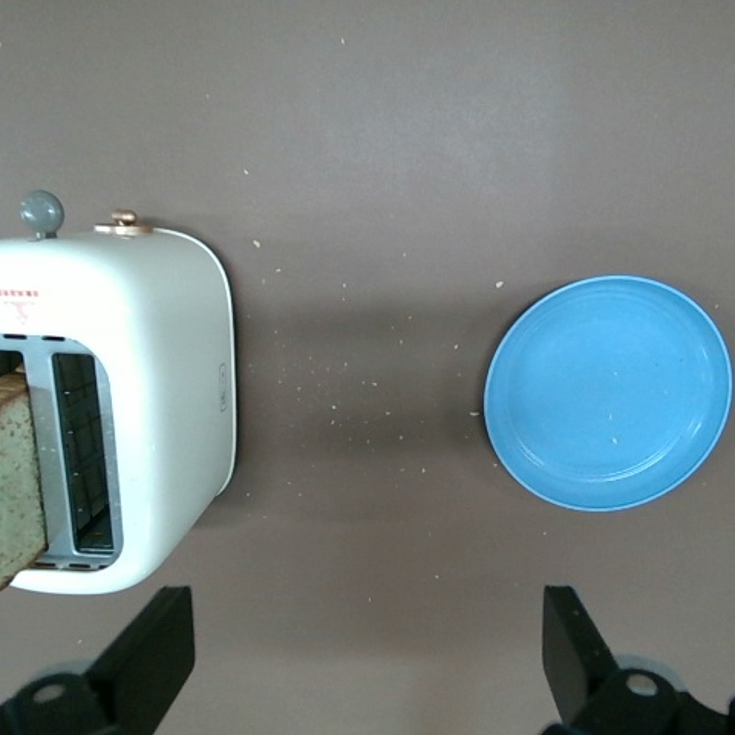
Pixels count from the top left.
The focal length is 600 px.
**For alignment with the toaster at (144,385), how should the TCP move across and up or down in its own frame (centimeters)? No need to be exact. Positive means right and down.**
[-14, -4]

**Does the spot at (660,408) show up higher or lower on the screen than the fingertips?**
higher

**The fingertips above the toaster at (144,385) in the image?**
no

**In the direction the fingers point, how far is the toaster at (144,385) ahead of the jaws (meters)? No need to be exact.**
0.18

